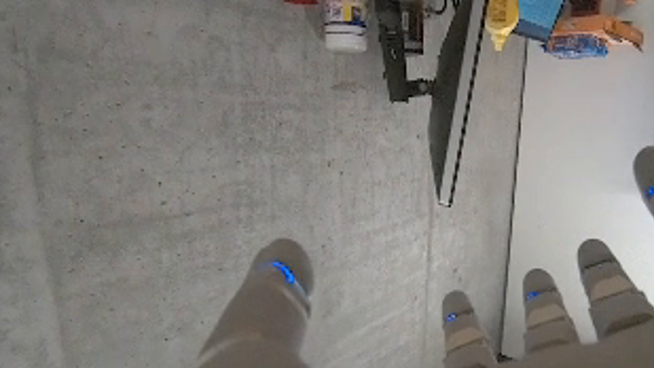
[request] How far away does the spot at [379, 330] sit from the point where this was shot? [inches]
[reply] 61 in
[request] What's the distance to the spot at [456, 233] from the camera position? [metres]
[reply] 1.89 m
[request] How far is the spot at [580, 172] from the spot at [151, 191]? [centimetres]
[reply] 181 cm
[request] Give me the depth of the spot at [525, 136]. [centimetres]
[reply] 218 cm
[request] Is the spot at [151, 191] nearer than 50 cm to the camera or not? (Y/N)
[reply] N
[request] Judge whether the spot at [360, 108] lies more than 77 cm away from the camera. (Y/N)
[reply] Y
